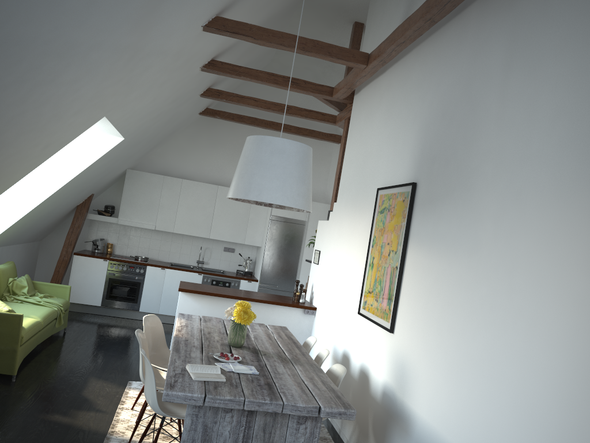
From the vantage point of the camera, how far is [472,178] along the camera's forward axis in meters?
3.18

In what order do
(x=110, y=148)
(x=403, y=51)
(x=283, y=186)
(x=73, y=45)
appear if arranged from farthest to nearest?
(x=110, y=148) > (x=403, y=51) > (x=283, y=186) > (x=73, y=45)

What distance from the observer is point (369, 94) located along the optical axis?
18.5 ft

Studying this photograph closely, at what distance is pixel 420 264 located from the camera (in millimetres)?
3688

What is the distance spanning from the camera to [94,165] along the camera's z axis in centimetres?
651

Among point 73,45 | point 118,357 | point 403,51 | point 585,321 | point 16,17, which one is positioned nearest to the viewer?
point 585,321

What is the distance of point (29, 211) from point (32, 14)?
4.17 meters

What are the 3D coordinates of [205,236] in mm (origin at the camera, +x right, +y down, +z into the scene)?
(-1497, 247, 8594)

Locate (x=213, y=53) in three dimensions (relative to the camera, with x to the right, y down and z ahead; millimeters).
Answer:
(-933, -1921, 5845)

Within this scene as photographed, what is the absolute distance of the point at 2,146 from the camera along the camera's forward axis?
12.6 ft

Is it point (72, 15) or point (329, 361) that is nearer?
point (72, 15)

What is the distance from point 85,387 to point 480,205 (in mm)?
3932

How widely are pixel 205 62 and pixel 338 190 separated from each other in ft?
7.29

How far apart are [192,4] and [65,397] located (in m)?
3.52

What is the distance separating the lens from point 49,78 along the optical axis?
340 centimetres

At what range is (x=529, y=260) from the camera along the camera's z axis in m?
2.52

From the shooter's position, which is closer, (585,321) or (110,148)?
(585,321)

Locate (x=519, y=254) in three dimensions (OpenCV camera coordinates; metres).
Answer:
(1.15, 0.17, 2.60)

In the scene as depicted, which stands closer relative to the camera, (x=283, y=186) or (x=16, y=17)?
(x=16, y=17)

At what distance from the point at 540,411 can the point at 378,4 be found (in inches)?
194

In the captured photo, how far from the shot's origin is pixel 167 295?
8.20 m

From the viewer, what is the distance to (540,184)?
2536 mm

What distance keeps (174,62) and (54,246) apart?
16.2 ft
